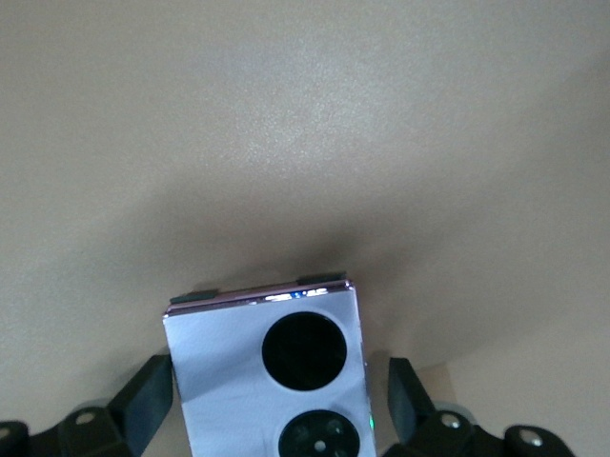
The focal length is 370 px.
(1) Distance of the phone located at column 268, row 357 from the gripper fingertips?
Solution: Around 1.2in
